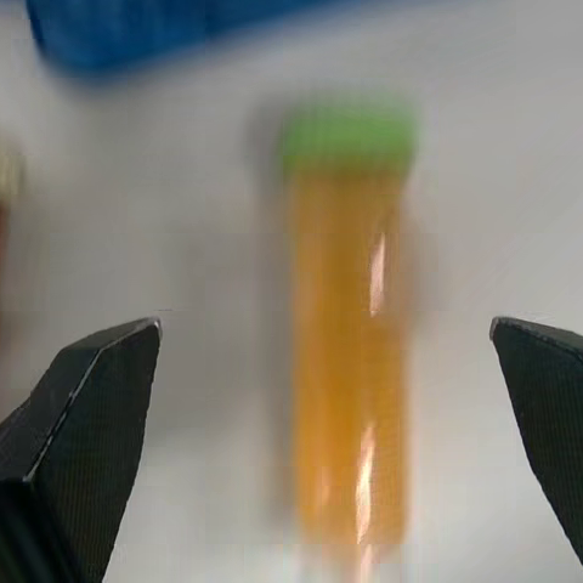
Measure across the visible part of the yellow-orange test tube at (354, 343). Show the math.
Real span ≈ 3.0 cm
Opposite edges: (294, 343), (406, 343)
Apparent span = 406 − 294 = 112 px
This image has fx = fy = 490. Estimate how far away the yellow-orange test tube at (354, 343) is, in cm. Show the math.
Distance from the camera = focal length × real span / apparent span = 490 × 3.0 / 112 = 13.1 cm
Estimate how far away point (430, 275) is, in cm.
13.2
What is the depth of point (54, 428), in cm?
6.1
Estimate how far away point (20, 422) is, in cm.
6.3
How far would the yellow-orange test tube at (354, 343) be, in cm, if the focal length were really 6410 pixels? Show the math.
Distance from the camera = focal length × real span / apparent span = 6410 × 3.0 / 112 = 171.7 cm
